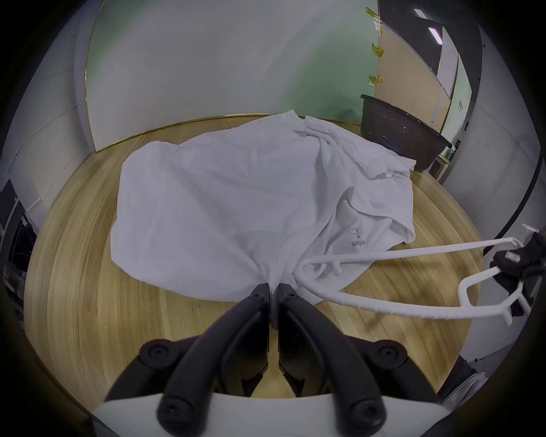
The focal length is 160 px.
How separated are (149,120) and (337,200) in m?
0.549

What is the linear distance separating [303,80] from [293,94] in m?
0.065

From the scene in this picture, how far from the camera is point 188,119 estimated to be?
383 mm

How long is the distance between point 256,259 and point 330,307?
85 mm

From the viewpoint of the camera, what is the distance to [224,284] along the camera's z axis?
0.136 meters

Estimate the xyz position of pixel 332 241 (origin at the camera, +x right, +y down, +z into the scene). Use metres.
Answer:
(0.066, 0.025, 0.173)

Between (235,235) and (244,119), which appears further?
(244,119)

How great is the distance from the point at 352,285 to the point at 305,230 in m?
0.079

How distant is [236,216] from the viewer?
0.182m

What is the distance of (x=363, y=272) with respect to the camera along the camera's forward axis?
153 millimetres

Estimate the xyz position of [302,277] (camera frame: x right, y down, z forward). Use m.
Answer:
(0.026, 0.052, 0.138)

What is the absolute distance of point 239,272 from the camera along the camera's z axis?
141 millimetres

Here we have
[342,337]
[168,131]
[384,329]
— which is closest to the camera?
[342,337]

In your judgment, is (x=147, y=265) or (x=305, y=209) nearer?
(x=147, y=265)

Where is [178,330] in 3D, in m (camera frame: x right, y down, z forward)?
(-0.082, 0.096, 0.102)

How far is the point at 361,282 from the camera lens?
0.478ft

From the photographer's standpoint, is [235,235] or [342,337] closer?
[342,337]

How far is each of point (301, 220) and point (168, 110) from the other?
49.2 cm

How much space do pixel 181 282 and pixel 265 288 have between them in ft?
0.295

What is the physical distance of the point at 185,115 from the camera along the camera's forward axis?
37.1 cm

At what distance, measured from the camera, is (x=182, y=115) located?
1.204ft

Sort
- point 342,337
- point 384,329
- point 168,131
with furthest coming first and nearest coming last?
point 168,131
point 384,329
point 342,337

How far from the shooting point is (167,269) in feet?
0.439
